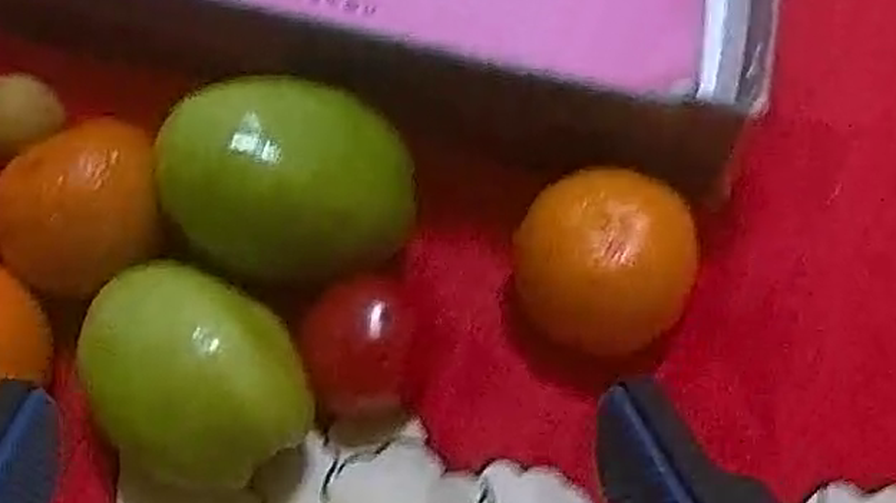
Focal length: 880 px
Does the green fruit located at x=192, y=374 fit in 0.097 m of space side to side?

Yes

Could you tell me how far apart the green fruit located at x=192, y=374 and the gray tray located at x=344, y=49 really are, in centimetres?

Roughly 7.5 cm.

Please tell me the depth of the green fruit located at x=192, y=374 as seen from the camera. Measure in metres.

It's roughly 0.152 m from the lens.

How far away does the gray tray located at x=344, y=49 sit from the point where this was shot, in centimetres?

It's about 18.5 cm away.

